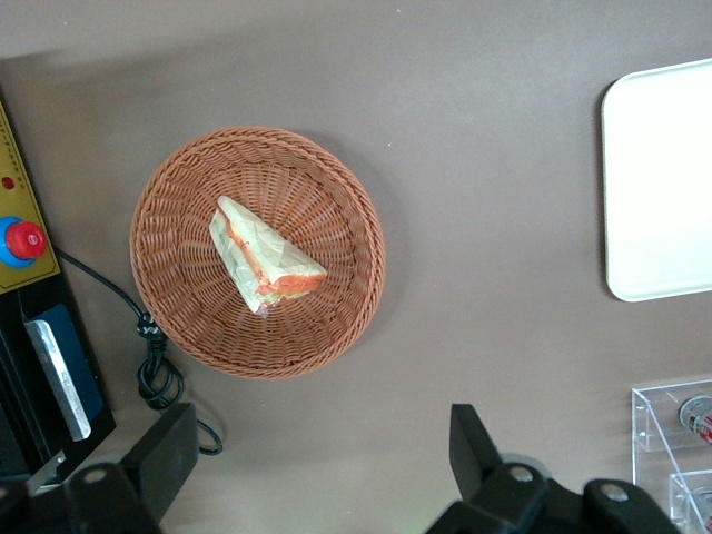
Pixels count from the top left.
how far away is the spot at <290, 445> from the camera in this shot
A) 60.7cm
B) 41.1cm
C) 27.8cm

A

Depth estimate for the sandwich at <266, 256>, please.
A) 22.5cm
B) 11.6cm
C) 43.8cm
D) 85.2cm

C

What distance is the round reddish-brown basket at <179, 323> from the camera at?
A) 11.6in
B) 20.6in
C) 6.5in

B

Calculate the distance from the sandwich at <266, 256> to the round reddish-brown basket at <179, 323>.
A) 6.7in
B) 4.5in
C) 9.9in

A

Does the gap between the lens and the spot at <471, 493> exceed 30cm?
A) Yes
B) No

B

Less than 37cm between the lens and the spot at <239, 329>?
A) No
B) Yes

A

